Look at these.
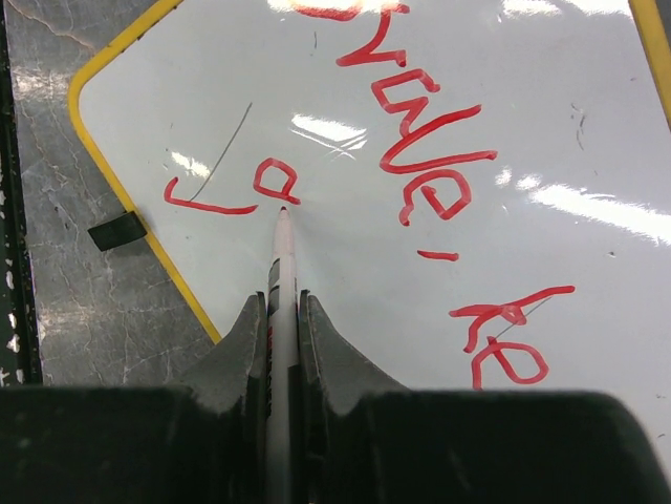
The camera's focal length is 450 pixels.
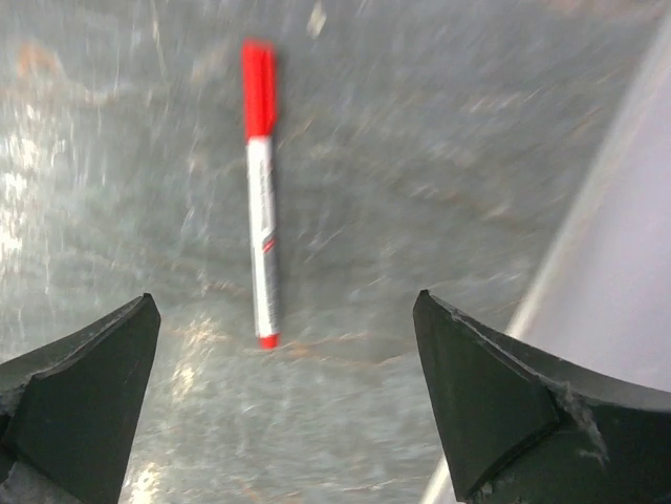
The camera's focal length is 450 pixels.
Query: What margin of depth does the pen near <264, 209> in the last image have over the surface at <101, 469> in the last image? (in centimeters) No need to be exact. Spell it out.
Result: eleven centimetres
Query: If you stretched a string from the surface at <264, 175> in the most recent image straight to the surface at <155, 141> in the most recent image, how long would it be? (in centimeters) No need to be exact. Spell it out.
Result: five centimetres
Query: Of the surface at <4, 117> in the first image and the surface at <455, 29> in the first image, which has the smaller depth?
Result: the surface at <455, 29> in the first image
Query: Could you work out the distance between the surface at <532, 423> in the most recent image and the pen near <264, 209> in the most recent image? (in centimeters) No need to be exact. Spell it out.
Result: sixteen centimetres
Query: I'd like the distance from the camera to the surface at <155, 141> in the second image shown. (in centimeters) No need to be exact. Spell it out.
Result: twenty centimetres
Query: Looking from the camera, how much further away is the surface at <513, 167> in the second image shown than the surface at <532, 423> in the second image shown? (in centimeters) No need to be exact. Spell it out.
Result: fifteen centimetres
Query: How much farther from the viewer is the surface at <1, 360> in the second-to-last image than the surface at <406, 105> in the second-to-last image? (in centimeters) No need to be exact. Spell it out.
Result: five centimetres
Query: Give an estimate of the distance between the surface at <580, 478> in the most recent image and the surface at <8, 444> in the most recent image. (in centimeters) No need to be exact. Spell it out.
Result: nine centimetres
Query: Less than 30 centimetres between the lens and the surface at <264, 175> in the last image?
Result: yes
